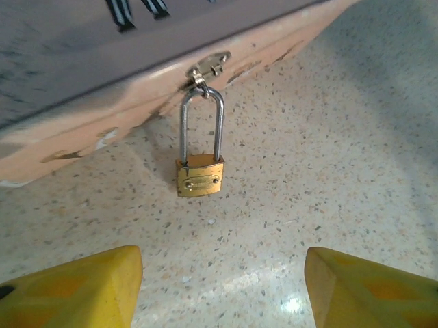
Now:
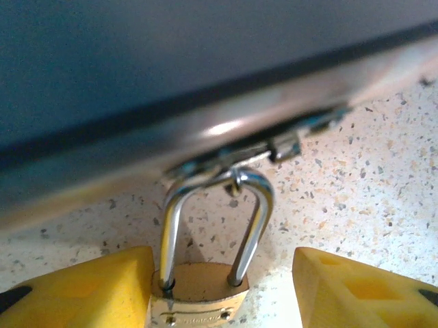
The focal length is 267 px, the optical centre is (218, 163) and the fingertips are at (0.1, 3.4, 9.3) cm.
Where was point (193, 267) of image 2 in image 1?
[195, 156]
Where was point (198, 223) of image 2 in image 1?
[194, 145]
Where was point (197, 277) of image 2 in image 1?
[198, 159]
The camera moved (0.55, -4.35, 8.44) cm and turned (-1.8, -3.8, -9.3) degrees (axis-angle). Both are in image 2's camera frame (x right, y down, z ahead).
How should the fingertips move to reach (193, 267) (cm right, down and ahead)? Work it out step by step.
Match in image 1: (195, 156)
Lens distortion: small
With the camera's turn undone = (195, 156) rotated by (1.8, 3.8, 9.3) degrees = (215, 145)
Parallax in y = 145 − 267 = -122 px
Pixels from centre = 145 − 163 = -18 px
Depth = (focal length × move down − pixels from centre × move ahead) ÷ parallax = (267 × (-4.35) − (-18) × 8.44) ÷ (-122) = (-1161.45 − (-151.92)) ÷ (-122) = -1009.53 ÷ (-122) = 8.3 cm
Right of the camera = (x − centre x) × depth ÷ focal length = (193 − 218) × 8.3 ÷ 267 = -0.8 cm
Down from the camera = (y − centre y) × depth ÷ focal length = (267 − 163) × 8.3 ÷ 267 = 3.2 cm
Offset = (right, down, depth) − fingertips = (-0.8, 3.2, 8.3) − (0.1, 3.4, 9.3) = (-0.9, -0.2, -1.0) cm
Between the fingers? yes
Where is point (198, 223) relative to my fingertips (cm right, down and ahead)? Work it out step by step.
Match in image 1: (194, 145)
Lens distortion: small
With the camera's turn undone = (194, 145) rotated by (1.8, 3.8, 9.3) degrees = (216, 134)
Parallax in y = 134 − 223 = -89 px
Pixels from centre = 134 − 163 = -29 px
Depth = (focal length × move down − pixels from centre × move ahead) ÷ parallax = (267 × (-4.35) − (-29) × 8.44) ÷ (-89) = (-1161.45 − (-244.76)) ÷ (-89) = -916.69 ÷ (-89) = 10.3 cm
Right of the camera = (x − centre x) × depth ÷ focal length = (198 − 218) × 10.3 ÷ 267 = -0.8 cm
Down from the camera = (y − centre y) × depth ÷ focal length = (223 − 163) × 10.3 ÷ 267 = 2.3 cm
Offset = (right, down, depth) − fingertips = (-0.8, 2.3, 10.3) − (0.1, 3.4, 9.3) = (-0.9, -1.1, 1.0) cm
Between the fingers? maybe
